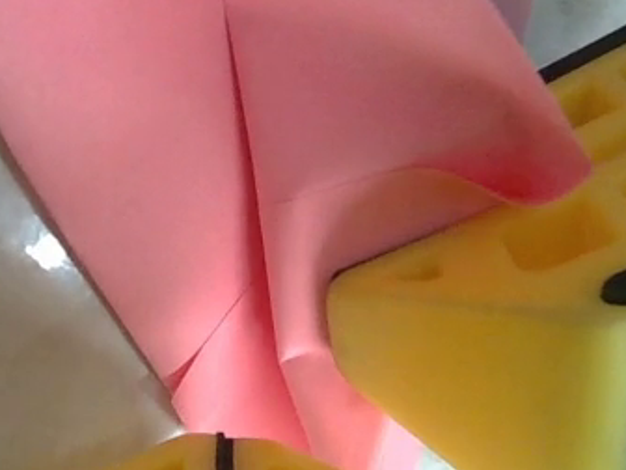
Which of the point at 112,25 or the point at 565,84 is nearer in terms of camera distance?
the point at 112,25

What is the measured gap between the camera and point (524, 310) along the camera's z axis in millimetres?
75

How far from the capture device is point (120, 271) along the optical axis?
0.085m

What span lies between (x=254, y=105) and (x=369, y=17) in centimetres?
1.7

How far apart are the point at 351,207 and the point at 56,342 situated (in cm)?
4.0

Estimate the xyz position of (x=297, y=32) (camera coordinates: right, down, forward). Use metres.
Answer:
(-0.002, -0.024, 0.085)

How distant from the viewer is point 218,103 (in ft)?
0.294

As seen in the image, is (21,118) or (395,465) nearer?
(21,118)

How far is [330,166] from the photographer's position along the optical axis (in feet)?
0.306

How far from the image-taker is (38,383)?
0.267 ft

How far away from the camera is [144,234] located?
0.087 m

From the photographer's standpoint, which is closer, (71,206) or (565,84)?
(71,206)

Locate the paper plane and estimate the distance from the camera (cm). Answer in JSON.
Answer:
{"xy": [105, 36], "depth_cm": 7.5}

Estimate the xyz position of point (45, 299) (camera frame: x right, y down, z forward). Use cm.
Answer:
(-3.0, 0.7, 7.9)

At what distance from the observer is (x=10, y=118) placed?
69 millimetres

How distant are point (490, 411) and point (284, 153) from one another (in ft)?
0.125

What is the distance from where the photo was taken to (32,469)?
3.32 inches
